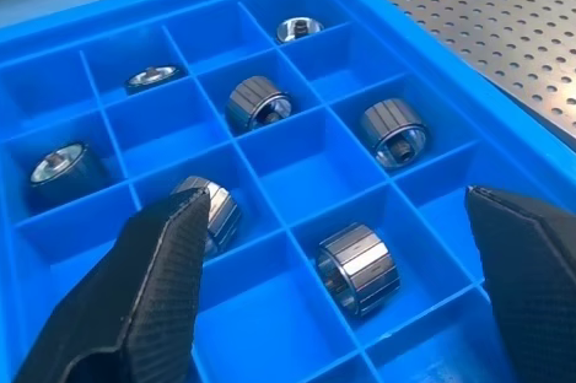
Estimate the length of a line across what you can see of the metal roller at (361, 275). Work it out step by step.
Physical size ≈ 3.3 cm
Opposite edges: (334, 234), (380, 303)
Size in pixels = √((380 − 334)² + (303 − 234)²) = 83 px
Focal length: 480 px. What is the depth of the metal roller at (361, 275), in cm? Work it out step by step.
Distance from the camera = focal length × physical size ÷ size in pixels = 480 × 3.3 ÷ 83 = 19.1 cm
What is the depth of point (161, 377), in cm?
7.0
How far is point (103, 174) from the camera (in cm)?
24.7
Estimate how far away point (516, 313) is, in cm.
8.2
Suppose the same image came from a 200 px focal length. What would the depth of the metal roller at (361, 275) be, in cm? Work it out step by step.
Distance from the camera = focal length × physical size ÷ size in pixels = 200 × 3.3 ÷ 83 = 8.0 cm
